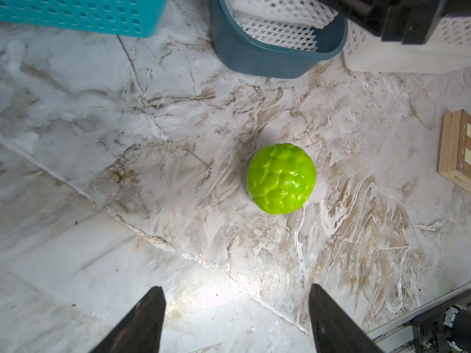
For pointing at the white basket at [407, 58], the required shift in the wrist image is up.
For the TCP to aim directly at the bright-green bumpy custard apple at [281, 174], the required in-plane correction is 1.7 inches right and 0.3 inches up.
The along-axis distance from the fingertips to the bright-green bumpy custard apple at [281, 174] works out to 4.5 inches.
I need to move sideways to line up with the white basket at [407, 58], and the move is 9.3 inches right.
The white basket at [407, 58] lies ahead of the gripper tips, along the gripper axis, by 10.2 inches.
